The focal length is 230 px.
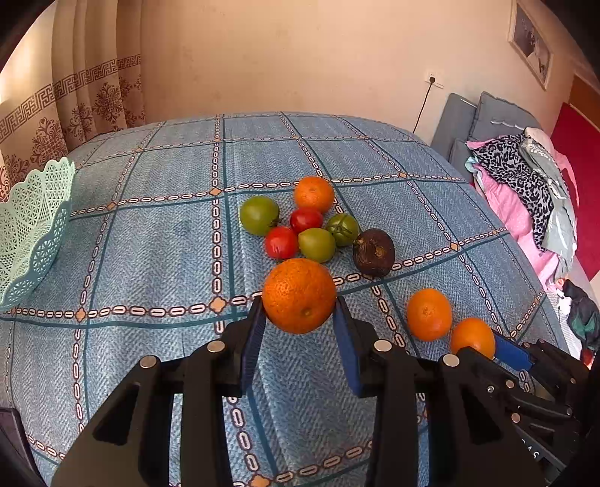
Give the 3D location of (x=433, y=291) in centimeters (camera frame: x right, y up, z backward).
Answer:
(10.6, -3.6, -15.5)

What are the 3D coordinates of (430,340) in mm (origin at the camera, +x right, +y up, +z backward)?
(101, -72, -144)

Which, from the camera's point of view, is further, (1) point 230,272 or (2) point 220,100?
(2) point 220,100

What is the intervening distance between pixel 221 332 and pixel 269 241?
77 millimetres

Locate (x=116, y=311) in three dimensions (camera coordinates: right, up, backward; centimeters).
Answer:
(-13.6, -4.9, -12.9)

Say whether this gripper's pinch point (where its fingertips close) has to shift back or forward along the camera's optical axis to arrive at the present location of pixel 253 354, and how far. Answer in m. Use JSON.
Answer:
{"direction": "back", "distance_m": 0.046}

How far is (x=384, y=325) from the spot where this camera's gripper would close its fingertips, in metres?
0.08

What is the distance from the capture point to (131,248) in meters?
0.17

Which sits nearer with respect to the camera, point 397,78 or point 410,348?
point 410,348

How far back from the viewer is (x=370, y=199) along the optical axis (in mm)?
261

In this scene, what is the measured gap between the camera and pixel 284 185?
0.26m

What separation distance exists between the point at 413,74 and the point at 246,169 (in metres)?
1.28

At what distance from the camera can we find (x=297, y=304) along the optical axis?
102mm

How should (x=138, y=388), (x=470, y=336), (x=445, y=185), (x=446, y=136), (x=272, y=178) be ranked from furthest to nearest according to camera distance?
(x=446, y=136) > (x=445, y=185) > (x=272, y=178) > (x=470, y=336) > (x=138, y=388)

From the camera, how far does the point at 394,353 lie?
0.236ft

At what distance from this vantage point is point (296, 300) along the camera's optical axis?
10.1cm

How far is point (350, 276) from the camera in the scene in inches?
7.43

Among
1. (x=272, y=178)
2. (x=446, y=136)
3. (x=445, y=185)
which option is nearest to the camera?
(x=272, y=178)

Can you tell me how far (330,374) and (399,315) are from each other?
0.08 metres

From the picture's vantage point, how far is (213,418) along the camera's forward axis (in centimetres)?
4.6

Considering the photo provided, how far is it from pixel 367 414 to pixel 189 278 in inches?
6.45

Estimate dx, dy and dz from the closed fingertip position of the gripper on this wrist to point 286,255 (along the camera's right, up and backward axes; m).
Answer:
(-0.008, 0.027, -0.049)

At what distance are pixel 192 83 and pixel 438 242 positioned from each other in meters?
1.07

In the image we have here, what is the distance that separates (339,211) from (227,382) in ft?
0.68

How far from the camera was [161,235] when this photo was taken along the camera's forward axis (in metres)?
0.18

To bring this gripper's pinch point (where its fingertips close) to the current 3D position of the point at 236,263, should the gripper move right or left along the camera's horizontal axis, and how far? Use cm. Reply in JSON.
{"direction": "left", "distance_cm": 4.9}

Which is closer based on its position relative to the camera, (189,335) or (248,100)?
(189,335)
